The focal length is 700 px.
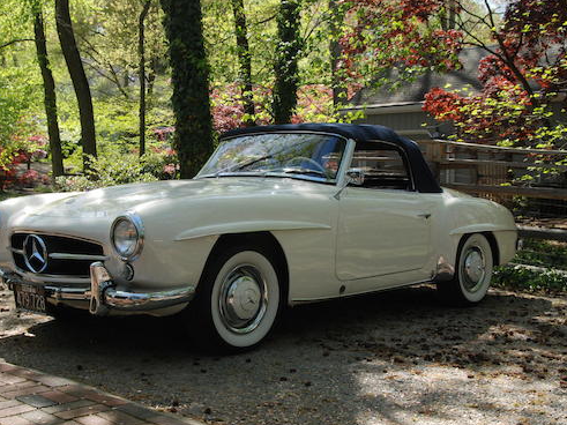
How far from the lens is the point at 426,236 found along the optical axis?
20.7ft

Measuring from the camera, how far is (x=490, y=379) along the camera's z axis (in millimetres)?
4481

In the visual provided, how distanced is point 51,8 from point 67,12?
12.5ft

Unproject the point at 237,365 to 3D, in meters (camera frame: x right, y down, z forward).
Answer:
(-0.30, 1.01, 4.62)

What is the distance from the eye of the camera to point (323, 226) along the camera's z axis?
17.2 ft

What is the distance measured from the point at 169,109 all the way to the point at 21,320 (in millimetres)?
20091

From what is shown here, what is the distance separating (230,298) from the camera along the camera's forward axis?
474 cm

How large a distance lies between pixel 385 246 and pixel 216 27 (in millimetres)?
12246

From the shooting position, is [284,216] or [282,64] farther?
[282,64]

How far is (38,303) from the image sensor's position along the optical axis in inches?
185

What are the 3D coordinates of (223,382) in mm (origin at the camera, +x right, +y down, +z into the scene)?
(-364, 1031, 4242)

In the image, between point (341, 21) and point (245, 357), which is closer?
point (245, 357)

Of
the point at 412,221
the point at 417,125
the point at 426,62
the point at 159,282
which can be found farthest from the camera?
the point at 417,125

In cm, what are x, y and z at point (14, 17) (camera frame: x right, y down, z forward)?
(-667, -482, 1720)

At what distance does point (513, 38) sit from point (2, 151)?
45.7 ft

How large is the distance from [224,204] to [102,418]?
1730 millimetres

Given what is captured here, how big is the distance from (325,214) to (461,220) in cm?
197

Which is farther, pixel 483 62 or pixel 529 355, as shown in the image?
pixel 483 62

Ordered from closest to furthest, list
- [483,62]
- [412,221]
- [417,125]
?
[412,221]
[483,62]
[417,125]

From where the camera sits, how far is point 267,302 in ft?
16.4

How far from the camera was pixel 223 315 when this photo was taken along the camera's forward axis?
4.75 m

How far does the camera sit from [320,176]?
222 inches

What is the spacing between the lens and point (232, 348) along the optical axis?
4767mm
